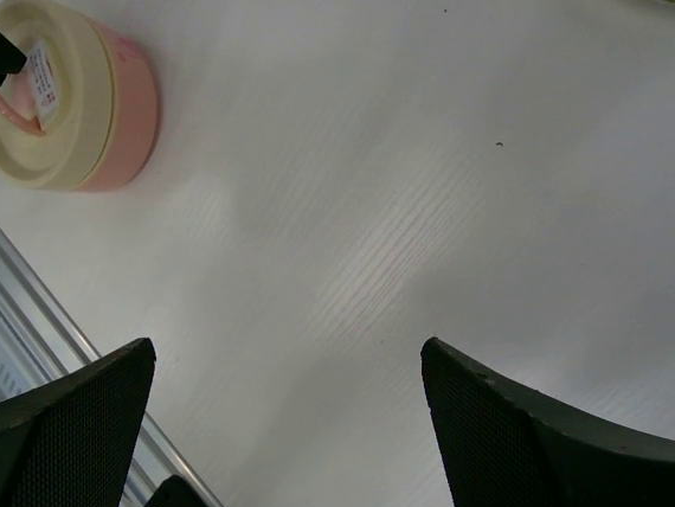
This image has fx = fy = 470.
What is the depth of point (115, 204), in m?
0.35
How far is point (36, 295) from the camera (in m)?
0.41
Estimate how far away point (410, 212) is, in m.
0.25
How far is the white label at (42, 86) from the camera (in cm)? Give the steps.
Actual size ≈ 4.0 cm
Edges: (33, 48), (49, 113)
Size in pixels = sqrt((49 - 33)^2 + (113 - 48)^2) = 67 px
Depth = focal length * actual size / size in pixels = 470 * 4.0 / 67 = 28.1 cm
